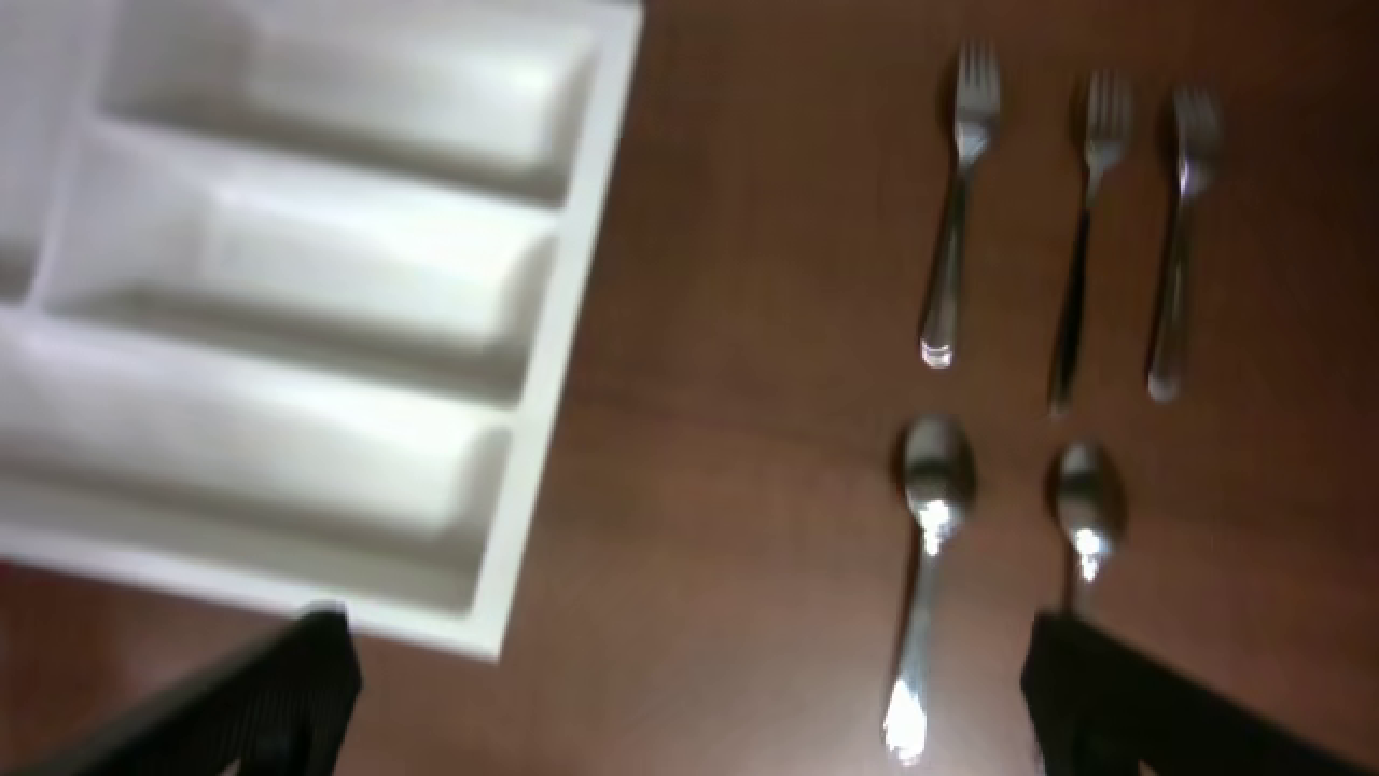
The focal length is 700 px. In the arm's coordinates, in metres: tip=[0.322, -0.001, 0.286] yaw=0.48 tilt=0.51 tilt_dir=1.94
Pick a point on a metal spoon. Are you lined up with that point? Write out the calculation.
Metal spoon: pixel (940, 473)
Where the gripper would land: (654, 488)
Offset right in the image ≈ 0.160 m
Offset up in the image ≈ 0.009 m
Image right, in the arm's axes = (cos(yaw), sin(yaw)) = (cos(0.48), sin(0.48)) = (0.887, 0.462)
Image up, in the arm's axes = (-sin(yaw), cos(yaw)) = (-0.462, 0.887)
Move = offset right · image right + offset up · image up = 0.160 · (0.887, 0.462) + 0.009 · (-0.462, 0.887) = (0.138, 0.082) m
New position = tip + move = (0.322, -0.001) + (0.138, 0.082) = (0.460, 0.081) m
Distance to move = √(0.138² + 0.082²) = 0.161 m
Lined up (within 0.02 m)? 0.161 ≥ 0.02, so no
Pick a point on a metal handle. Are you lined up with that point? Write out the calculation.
Metal handle: pixel (944, 283)
Where the gripper would land: (654, 488)
Offset right in the image ≈ 0.166 m
Offset up in the image ≈ 0.118 m
Image right, in the arm's axes = (cos(yaw), sin(yaw)) = (cos(0.48), sin(0.48)) = (0.887, 0.462)
Image up, in the arm's axes = (-sin(yaw), cos(yaw)) = (-0.462, 0.887)
Move = offset right · image right + offset up · image up = 0.166 · (0.887, 0.462) + 0.118 · (-0.462, 0.887) = (0.093, 0.181) m
New position = tip + move = (0.322, -0.001) + (0.093, 0.181) = (0.415, 0.180) m
Distance to move = √(0.093² + 0.181²) = 0.203 m
Lined up (within 0.02 m)? 0.203 ≥ 0.02, so no
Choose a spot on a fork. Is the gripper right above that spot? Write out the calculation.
Fork: pixel (979, 78)
Where the gripper would land: (654, 488)
Offset right in the image ≈ 0.190 m
Offset up in the image ≈ 0.241 m
Image right, in the arm's axes = (cos(yaw), sin(yaw)) = (cos(0.48), sin(0.48)) = (0.887, 0.462)
Image up, in the arm's axes = (-sin(yaw), cos(yaw)) = (-0.462, 0.887)
Move = offset right · image right + offset up · image up = 0.190 · (0.887, 0.462) + 0.241 · (-0.462, 0.887) = (0.057, 0.302) m
New position = tip + move = (0.322, -0.001) + (0.057, 0.302) = (0.379, 0.301) m
Distance to move = √(0.057² + 0.302²) = 0.307 m
Lined up (within 0.02 m)? 0.307 ≥ 0.02, so no
